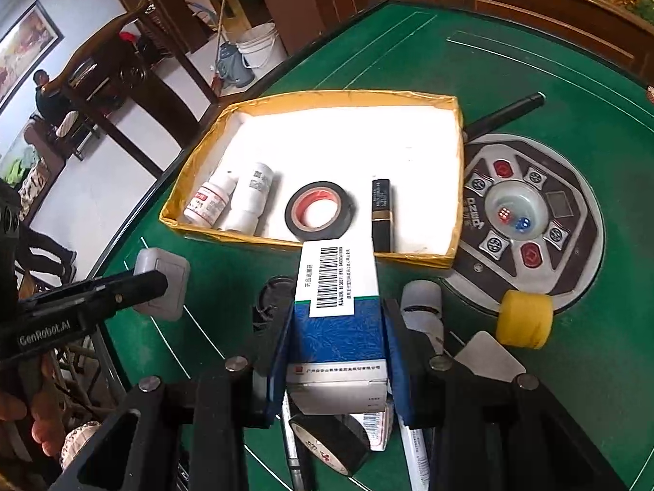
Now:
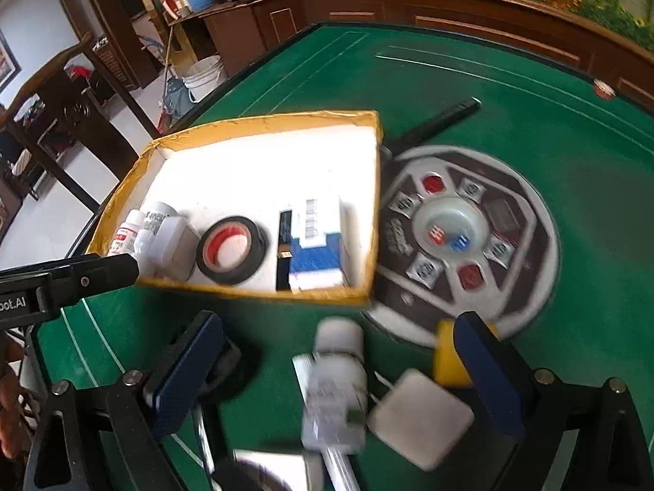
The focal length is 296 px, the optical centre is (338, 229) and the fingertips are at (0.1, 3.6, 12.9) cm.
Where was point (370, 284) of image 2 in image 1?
[455, 252]
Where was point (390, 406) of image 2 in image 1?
[463, 360]
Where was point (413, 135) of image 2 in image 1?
[485, 121]
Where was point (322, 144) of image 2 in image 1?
[404, 121]
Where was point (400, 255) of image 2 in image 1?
[473, 229]
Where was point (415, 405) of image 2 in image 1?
[483, 360]
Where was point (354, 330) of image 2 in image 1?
[437, 291]
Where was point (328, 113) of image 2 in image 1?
[411, 93]
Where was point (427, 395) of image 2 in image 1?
[492, 353]
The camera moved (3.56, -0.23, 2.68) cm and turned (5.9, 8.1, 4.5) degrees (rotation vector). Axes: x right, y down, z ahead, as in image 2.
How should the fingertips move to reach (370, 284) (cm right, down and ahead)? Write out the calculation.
Match in image 1: (455, 252)
Lens distortion: too large to triangulate
Depth ≈ 17.0 cm
Right of the camera = (x - centre x) × depth / focal length = (370 - 338) × 17.0 / 296 = 1.8 cm
Down from the camera = (y - centre y) × depth / focal length = (284 - 229) × 17.0 / 296 = 3.2 cm
From the fingertips = (right, down, depth) - fingertips = (1.8, 3.2, 17.0) - (0.1, 3.6, 12.9) = (1.7, -0.4, 4.1) cm
Would closing now pinch that exact spot? no
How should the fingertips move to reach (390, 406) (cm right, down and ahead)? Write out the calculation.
Match in image 1: (463, 360)
Lens distortion: too large to triangulate
Depth ≈ 14.4 cm
Right of the camera ≈ 3.0 cm
Down from the camera ≈ 10.0 cm
From the fingertips = (right, down, depth) - fingertips = (3.0, 10.0, 14.4) - (0.1, 3.6, 12.9) = (2.9, 6.4, 1.5) cm
Would closing now pinch that exact spot? no
